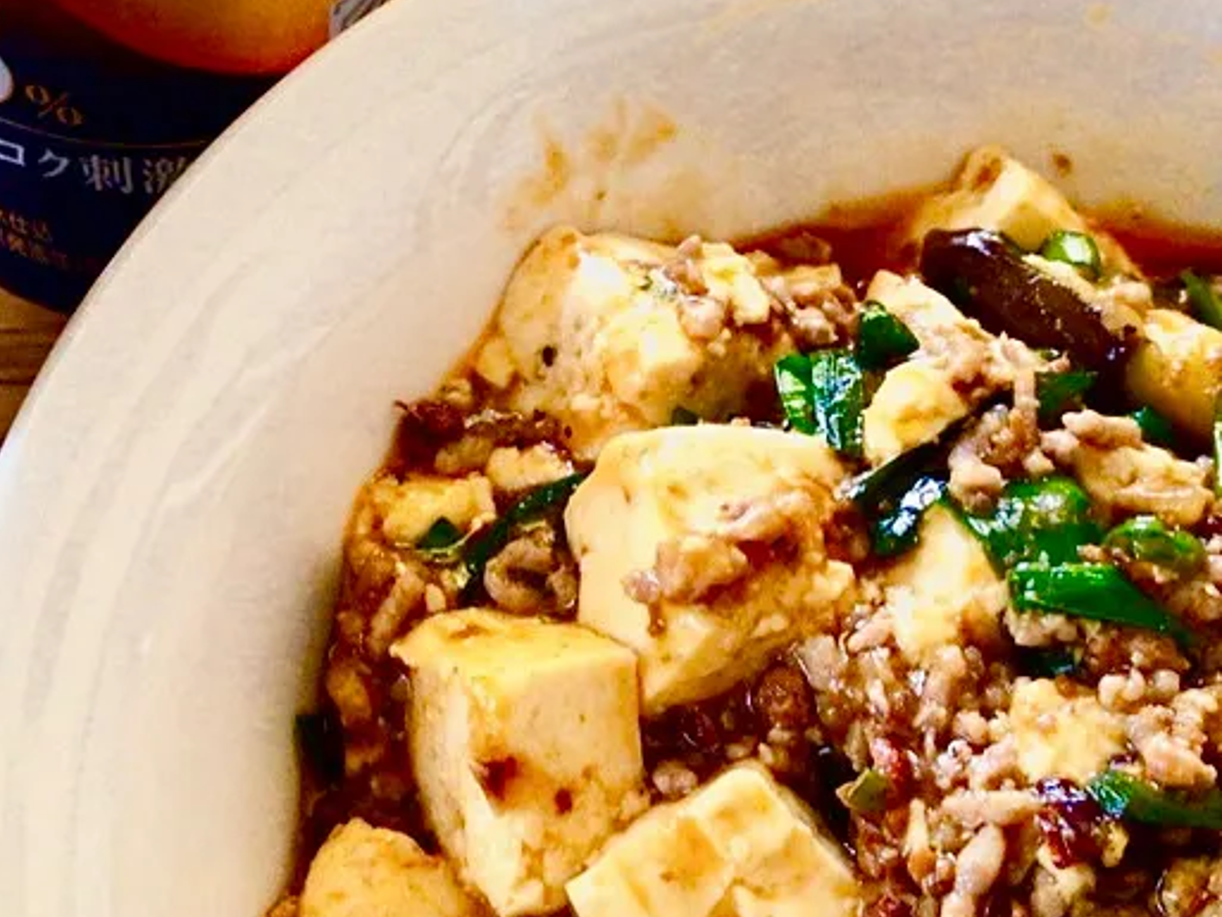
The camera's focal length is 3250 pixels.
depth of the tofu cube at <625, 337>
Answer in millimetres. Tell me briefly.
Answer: Maybe 307 millimeters.
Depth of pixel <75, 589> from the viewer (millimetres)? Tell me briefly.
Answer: It's roughly 276 millimeters from the lens.
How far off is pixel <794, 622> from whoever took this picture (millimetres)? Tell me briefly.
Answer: 291 millimeters or so.
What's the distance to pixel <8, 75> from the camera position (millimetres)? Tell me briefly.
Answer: Maybe 311 millimeters.
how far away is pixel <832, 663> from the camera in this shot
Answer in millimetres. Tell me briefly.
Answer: Its depth is about 290 millimeters.
